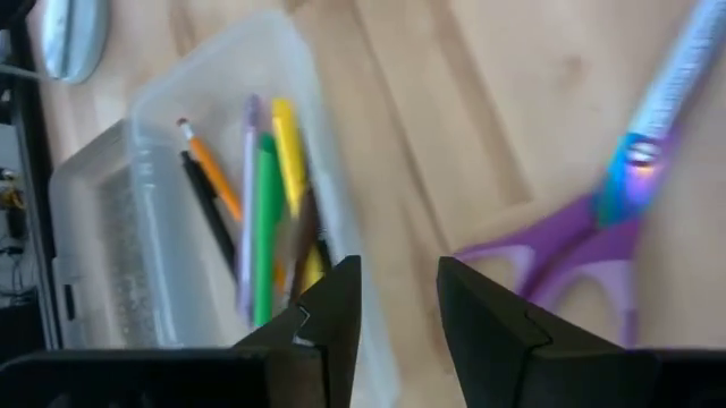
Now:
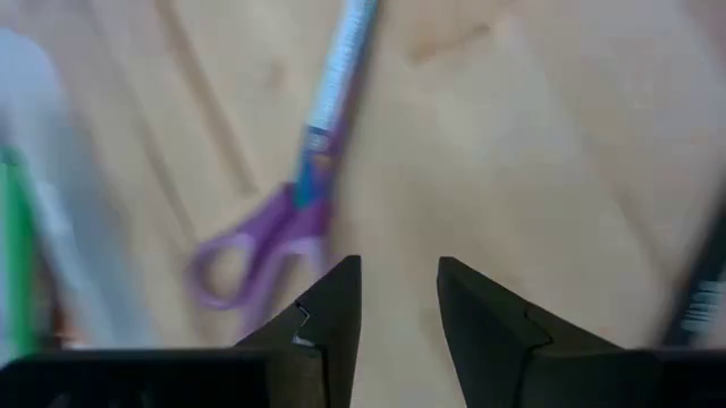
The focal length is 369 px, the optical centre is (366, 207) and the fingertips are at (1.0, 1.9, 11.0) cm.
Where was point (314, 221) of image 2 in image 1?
[624, 240]
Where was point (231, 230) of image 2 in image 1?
[502, 238]
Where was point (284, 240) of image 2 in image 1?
[577, 260]
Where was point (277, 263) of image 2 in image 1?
[562, 285]
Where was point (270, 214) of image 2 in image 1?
[564, 228]
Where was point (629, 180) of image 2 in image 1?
out of view
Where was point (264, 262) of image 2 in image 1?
[545, 281]
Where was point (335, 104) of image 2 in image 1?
[675, 107]
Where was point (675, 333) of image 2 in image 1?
out of view
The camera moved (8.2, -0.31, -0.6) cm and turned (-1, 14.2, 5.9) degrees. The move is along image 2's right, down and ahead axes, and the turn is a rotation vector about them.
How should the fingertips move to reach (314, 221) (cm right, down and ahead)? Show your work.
Match in image 1: (624, 240)
Lens distortion: small
Without the rotation = (624, 240) rotated by (1, -14.2, -5.9) degrees = (507, 211)
Disparity in x = 507 - 314 = 193 px
Pixels from centre = 507 - 366 = 141 px
Depth = (focal length × move right - pixels from centre × move ahead) / disparity = (369 × 8.2 - 141 × (-0.6)) / 193 = (3025.8 - (-84.6)) / 193 = 3110.4 / 193 = 16.1 cm
Right of the camera = (x - centre x) × depth / focal length = (314 - 366) × 16.1 / 369 = -2.3 cm
Down from the camera = (y - centre y) × depth / focal length = (221 - 207) × 16.1 / 369 = 0.6 cm
Offset = (right, down, depth) - fingertips = (-2.3, 0.6, 16.1) - (1.0, 1.9, 11.0) = (-3.3, -1.3, 5.1) cm
If I closed now, would that point be between the fingertips? no
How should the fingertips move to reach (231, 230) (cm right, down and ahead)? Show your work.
Match in image 1: (502, 238)
Lens distortion: small
Without the rotation = (502, 238) rotated by (1, -14.2, -5.9) degrees = (407, 221)
Disparity in x = 407 - 231 = 176 px
Pixels from centre = 407 - 366 = 41 px
Depth = (focal length × move right - pixels from centre × move ahead) / disparity = (369 × 8.2 - 41 × (-0.6)) / 176 = (3025.8 - (-24.6)) / 176 = 3050.4 / 176 = 17.3 cm
Right of the camera = (x - centre x) × depth / focal length = (231 - 366) × 17.3 / 369 = -6.3 cm
Down from the camera = (y - centre y) × depth / focal length = (230 - 207) × 17.3 / 369 = 1.1 cm
Offset = (right, down, depth) - fingertips = (-6.3, 1.1, 17.3) - (1.0, 1.9, 11.0) = (-7.3, -0.8, 6.3) cm
If I closed now, would that point be between the fingertips? no
